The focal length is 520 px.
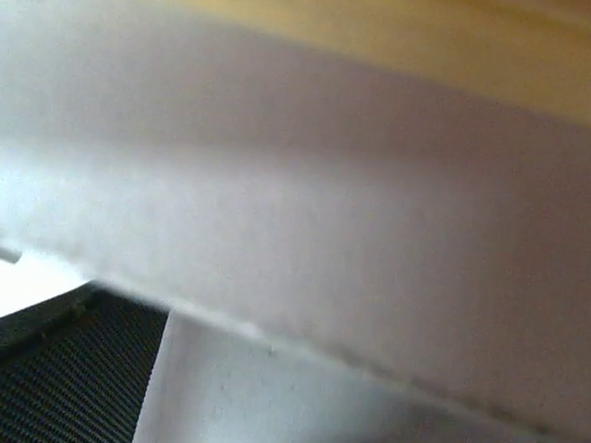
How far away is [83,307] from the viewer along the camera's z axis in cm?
10.6

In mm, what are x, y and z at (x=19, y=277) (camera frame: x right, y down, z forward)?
(-84, 17, 168)

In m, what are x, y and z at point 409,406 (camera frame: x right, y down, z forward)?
(0.032, 0.052, 0.146)

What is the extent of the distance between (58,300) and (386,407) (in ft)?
0.295

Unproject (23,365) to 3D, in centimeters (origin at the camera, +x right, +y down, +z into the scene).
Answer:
(-4.2, 2.2, 8.5)

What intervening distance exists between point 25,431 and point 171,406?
0.070 meters

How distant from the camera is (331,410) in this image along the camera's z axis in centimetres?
14.9

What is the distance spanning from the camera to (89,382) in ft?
0.349

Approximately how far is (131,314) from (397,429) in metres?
0.078

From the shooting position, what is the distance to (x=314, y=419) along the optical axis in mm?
149

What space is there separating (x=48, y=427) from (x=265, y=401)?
0.226 feet

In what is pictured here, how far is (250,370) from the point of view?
0.504 feet

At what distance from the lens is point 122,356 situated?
0.121 meters

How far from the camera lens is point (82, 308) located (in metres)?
0.105

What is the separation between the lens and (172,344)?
0.158 metres

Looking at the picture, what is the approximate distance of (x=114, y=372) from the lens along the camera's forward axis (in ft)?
0.386
